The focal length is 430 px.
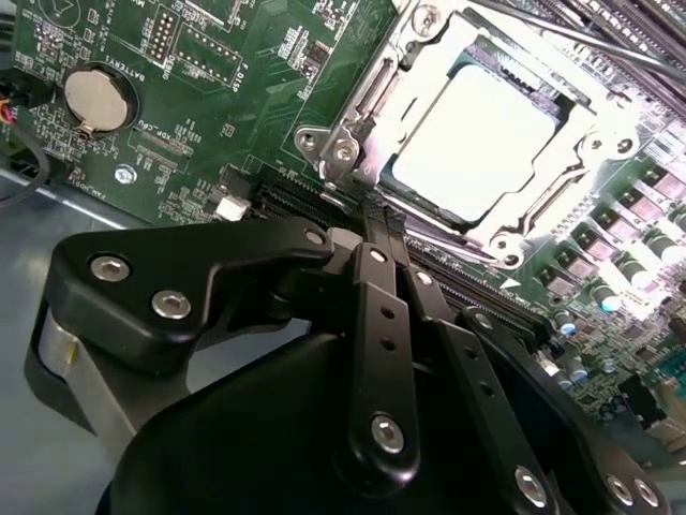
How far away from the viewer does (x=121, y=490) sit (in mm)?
50

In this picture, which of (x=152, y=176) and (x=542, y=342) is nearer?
(x=152, y=176)

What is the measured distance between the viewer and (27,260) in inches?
6.43

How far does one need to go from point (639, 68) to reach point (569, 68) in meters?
0.02

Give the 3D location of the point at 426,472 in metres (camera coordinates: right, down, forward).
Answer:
(0.014, 0.035, 0.068)

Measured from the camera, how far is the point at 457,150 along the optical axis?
0.14 meters

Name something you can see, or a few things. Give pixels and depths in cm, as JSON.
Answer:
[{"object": "motherboard", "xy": [214, 106], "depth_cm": 14.3}, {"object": "round silver coin battery", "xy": [95, 96], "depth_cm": 13.6}]

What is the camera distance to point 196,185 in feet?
0.52

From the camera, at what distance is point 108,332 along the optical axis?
0.07 metres

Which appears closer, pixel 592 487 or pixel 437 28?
pixel 592 487

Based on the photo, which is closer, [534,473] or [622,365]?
[534,473]

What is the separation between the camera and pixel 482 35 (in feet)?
0.41

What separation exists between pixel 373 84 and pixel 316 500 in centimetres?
11.5

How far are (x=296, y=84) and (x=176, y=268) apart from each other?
0.08 meters

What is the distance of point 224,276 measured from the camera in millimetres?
88

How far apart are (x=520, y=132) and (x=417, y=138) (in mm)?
33

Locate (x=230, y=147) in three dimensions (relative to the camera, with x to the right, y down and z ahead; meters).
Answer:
(-0.039, -0.038, 0.151)

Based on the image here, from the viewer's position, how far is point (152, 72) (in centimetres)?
13.7
